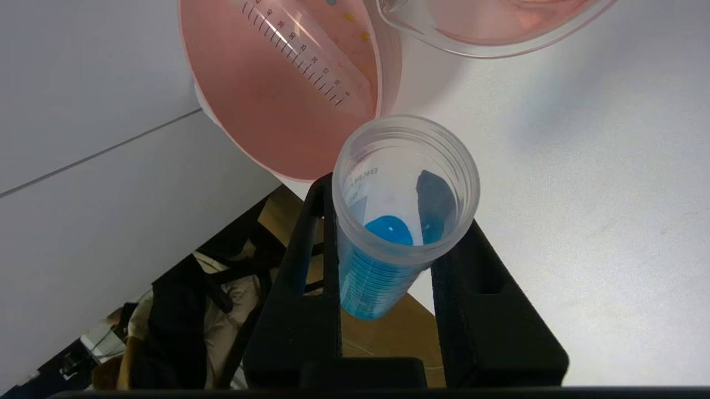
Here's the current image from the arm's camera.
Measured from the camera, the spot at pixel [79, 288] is 461 millimeters away.
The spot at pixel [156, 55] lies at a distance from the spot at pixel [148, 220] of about 264 millimeters.
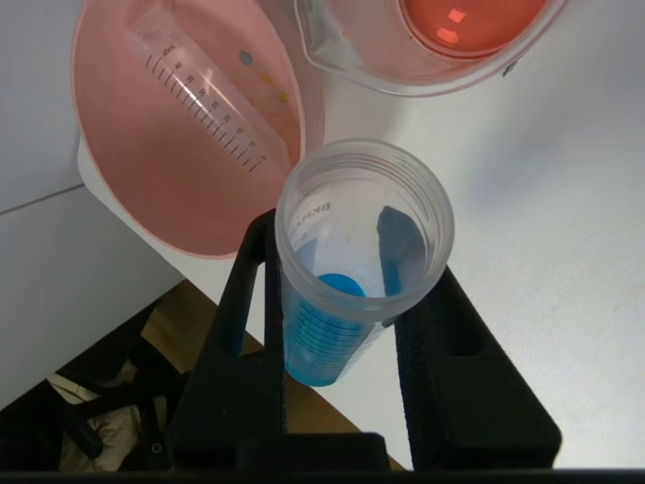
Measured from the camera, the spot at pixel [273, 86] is 258 millimeters away.
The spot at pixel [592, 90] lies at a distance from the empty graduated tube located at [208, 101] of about 188 millimeters.
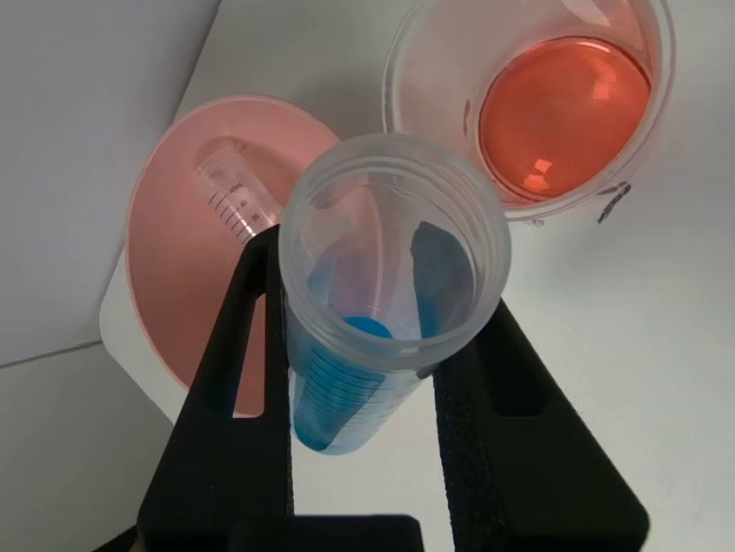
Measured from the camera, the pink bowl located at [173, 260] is 306 millimeters away.
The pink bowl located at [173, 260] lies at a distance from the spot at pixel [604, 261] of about 219 millimeters.
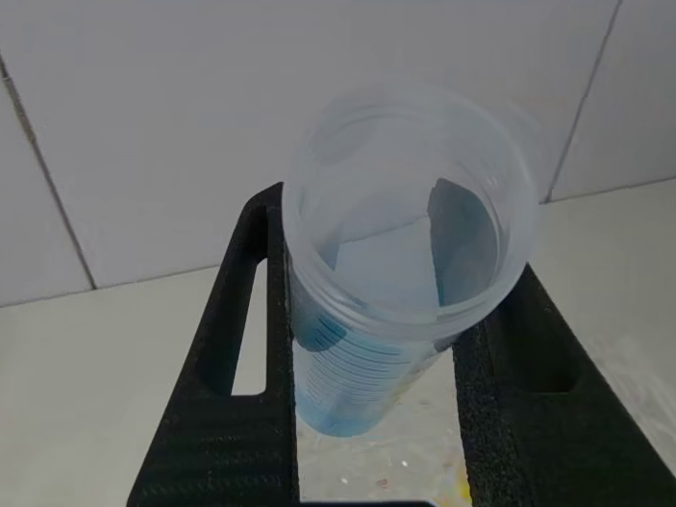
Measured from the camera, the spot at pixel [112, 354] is 465 millimeters away.
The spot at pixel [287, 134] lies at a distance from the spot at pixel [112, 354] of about 211 millimeters.
